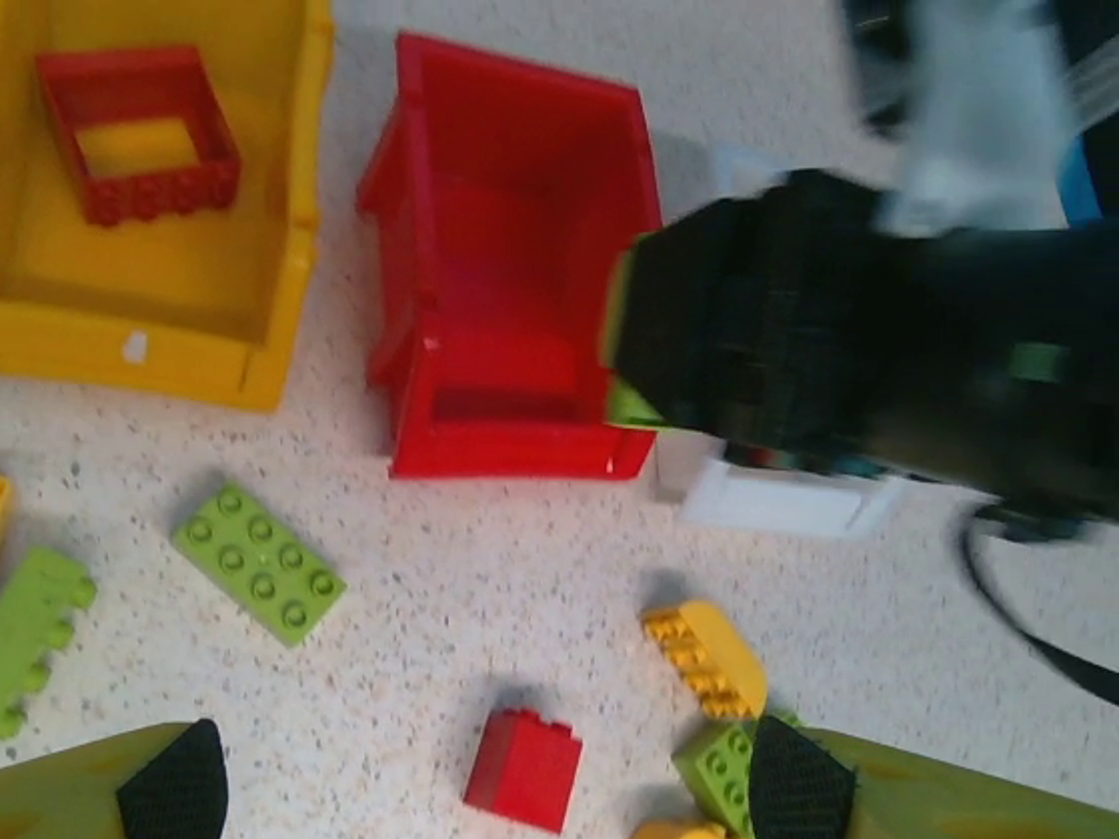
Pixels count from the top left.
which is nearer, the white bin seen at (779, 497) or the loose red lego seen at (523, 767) The loose red lego
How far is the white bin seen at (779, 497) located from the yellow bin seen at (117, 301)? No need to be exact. Roughly 31 cm
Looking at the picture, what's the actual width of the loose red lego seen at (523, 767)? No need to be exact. Roughly 4 cm
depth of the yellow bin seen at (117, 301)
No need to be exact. Roughly 32 cm
